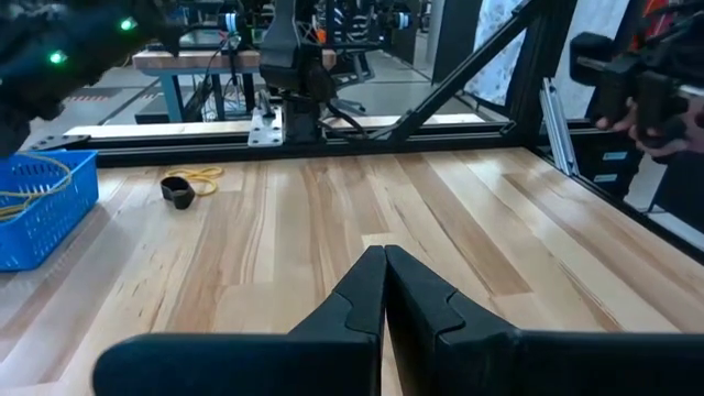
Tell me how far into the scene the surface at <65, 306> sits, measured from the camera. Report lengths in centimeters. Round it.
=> Approx. 28 centimeters.
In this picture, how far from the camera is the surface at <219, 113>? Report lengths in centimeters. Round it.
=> Approx. 246 centimeters.
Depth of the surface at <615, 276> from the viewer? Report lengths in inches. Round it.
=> Approx. 13 inches.
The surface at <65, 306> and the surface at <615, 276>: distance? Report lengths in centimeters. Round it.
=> Approx. 47 centimeters.
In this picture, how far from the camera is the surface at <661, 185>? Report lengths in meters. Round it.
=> Approx. 1.92 meters.
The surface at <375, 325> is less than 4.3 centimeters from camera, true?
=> No.
